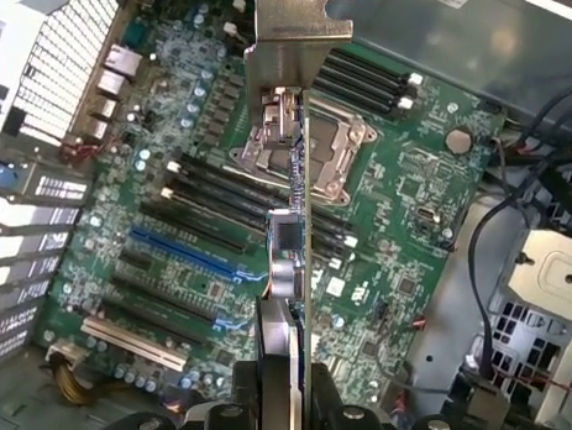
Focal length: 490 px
**How far is point (386, 172) from where the picture was taken?
Options: 39.8 centimeters | 26.9 centimeters**
39.8 centimeters

**How far off is point (468, 354) from whoever took this picture?
Options: 20.8 centimeters | 41.5 centimeters | 10.5 centimeters**
41.5 centimeters

**What distance separates point (518, 221) from the camera?
Options: 20.9 centimeters | 10.4 centimeters | 41.8 centimeters**
41.8 centimeters

**Verify: point (562, 373) has smaller depth from the camera than point (342, 122).
Options: No | Yes**
Yes

**Depth to point (405, 344), please.
Options: 40.1 centimeters | 73.2 centimeters**
40.1 centimeters

**Find the depth of point (197, 161).
Options: 70.7 centimeters | 248.0 centimeters | 37.8 centimeters | 132.4 centimeters**
37.8 centimeters

